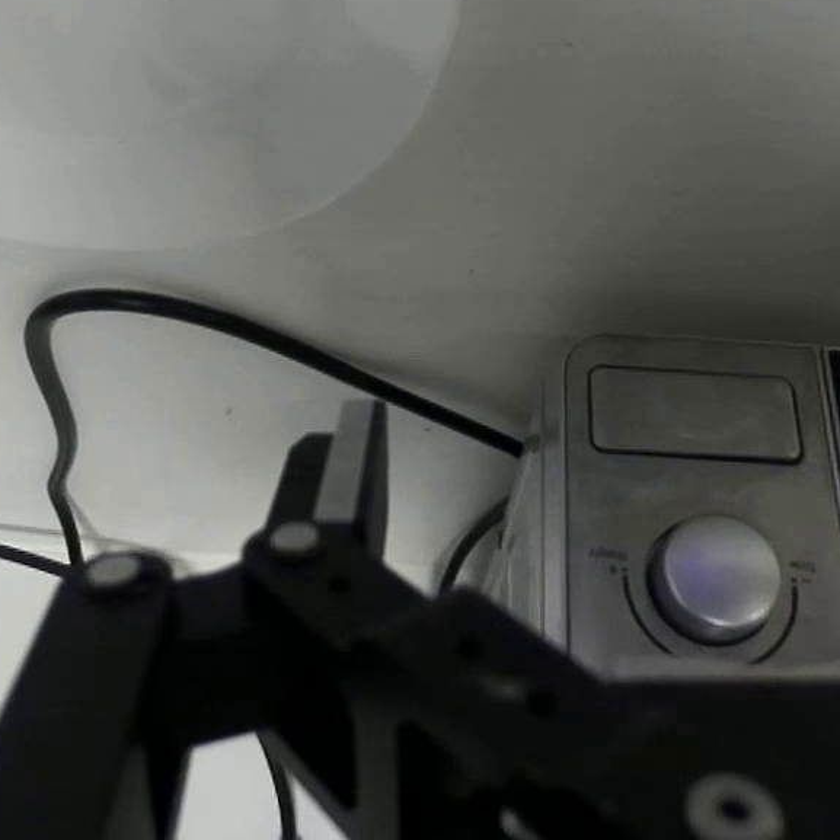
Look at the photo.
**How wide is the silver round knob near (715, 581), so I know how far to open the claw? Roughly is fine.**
The silver round knob near (715, 581): about 3 centimetres.

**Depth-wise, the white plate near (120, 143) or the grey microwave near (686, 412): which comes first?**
The white plate.

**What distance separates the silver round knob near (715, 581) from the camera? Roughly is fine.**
It's roughly 25 centimetres from the lens.

